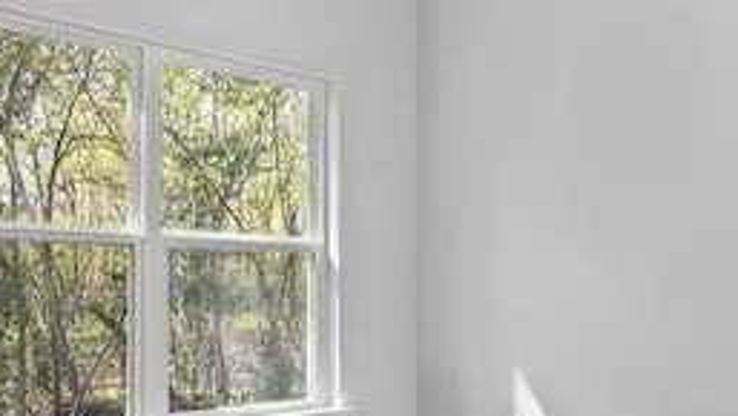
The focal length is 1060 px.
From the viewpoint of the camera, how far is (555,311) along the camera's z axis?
4.59 metres

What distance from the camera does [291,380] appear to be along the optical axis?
4733 millimetres

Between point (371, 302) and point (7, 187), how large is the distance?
175 cm

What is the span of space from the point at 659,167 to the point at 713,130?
0.28 m

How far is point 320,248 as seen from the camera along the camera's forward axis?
4840 mm

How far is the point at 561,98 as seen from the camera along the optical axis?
15.2 ft

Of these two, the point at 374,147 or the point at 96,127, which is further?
the point at 374,147

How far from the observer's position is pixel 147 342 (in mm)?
4136

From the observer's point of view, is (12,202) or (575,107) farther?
(575,107)

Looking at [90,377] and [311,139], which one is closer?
[90,377]

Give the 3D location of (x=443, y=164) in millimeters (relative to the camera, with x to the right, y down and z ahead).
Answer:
(365, -204, 5100)

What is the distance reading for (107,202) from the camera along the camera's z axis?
161 inches

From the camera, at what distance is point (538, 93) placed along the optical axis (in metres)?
4.71

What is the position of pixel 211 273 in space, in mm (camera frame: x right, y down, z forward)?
(-622, 272, 4428)

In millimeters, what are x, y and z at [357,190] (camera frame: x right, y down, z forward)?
(-41, -76, 4943)

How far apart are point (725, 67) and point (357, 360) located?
208cm

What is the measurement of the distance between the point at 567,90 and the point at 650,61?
17.0 inches

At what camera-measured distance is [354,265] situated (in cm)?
490

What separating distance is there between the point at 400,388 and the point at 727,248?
5.85ft

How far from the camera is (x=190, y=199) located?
4.35 m

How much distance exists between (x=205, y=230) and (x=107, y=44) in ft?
2.64
